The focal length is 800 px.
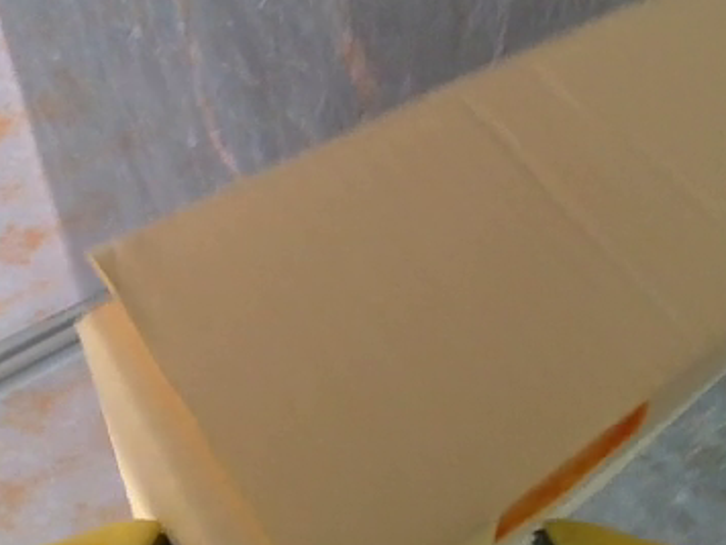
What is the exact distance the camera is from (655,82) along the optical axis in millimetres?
100

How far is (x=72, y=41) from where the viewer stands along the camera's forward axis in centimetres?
40.0

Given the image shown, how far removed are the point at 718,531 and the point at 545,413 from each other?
0.124 metres

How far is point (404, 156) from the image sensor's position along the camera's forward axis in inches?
3.61

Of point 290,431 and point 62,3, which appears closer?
point 290,431

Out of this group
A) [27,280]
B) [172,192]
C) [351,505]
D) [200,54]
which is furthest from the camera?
[27,280]

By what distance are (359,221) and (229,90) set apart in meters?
0.201

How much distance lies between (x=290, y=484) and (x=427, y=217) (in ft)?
0.106

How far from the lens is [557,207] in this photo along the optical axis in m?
0.090

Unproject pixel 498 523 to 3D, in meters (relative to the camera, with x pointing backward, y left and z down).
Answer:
(-0.076, -0.013, 0.024)

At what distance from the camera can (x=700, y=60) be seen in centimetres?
10.2

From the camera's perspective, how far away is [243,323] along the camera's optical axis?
81 mm

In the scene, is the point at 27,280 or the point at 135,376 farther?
the point at 27,280

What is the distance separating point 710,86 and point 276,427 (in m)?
0.069

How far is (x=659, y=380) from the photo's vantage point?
8.1 cm

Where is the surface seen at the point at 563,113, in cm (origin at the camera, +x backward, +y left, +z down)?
(-9.6, -2.4, -1.9)

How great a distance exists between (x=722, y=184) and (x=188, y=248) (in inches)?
2.42

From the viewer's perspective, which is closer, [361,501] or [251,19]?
[361,501]

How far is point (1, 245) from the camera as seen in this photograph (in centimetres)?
68.4

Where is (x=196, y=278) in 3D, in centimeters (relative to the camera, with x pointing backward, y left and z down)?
(-8.3, 1.7, 0.1)

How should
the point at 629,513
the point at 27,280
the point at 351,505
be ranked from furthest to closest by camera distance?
1. the point at 27,280
2. the point at 629,513
3. the point at 351,505

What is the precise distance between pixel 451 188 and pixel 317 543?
4.1cm

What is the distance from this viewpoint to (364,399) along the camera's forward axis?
0.078 m
